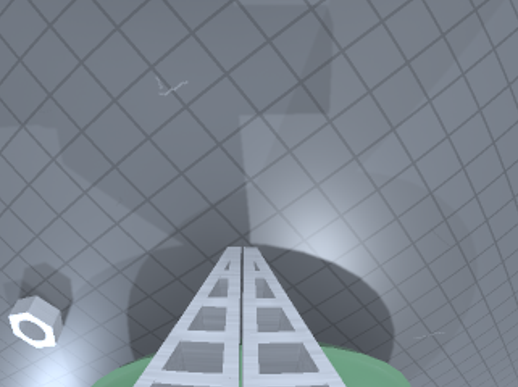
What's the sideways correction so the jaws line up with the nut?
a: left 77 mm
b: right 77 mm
a
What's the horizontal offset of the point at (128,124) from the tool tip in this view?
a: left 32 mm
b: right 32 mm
a
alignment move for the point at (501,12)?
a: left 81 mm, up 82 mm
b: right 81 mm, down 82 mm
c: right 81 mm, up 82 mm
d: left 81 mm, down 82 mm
c
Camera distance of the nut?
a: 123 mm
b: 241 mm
a
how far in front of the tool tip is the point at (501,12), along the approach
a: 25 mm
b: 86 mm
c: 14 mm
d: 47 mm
c
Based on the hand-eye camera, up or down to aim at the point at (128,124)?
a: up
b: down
a
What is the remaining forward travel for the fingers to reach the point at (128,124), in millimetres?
7 mm
